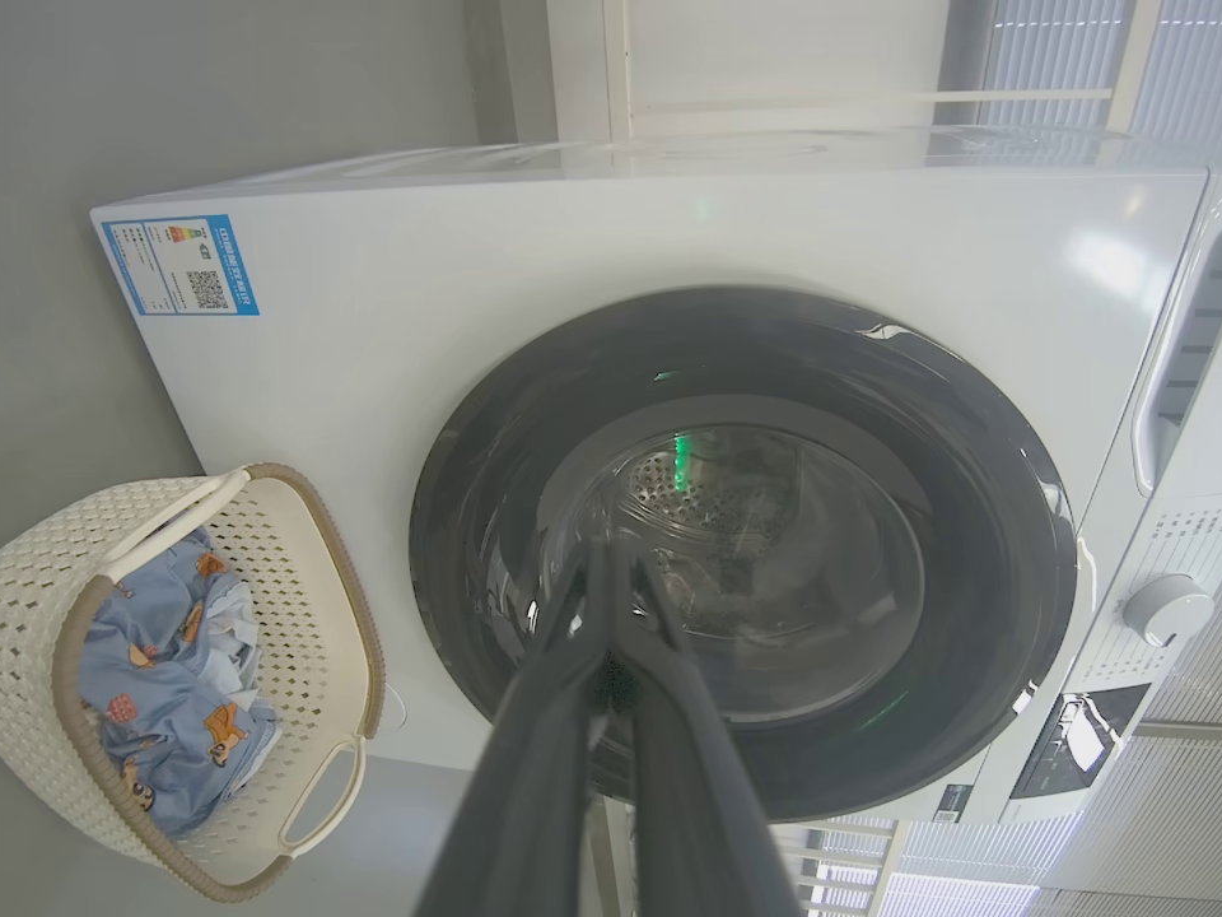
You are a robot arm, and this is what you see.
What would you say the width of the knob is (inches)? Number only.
2.0

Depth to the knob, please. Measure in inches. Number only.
16.1

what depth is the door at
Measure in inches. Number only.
15.1

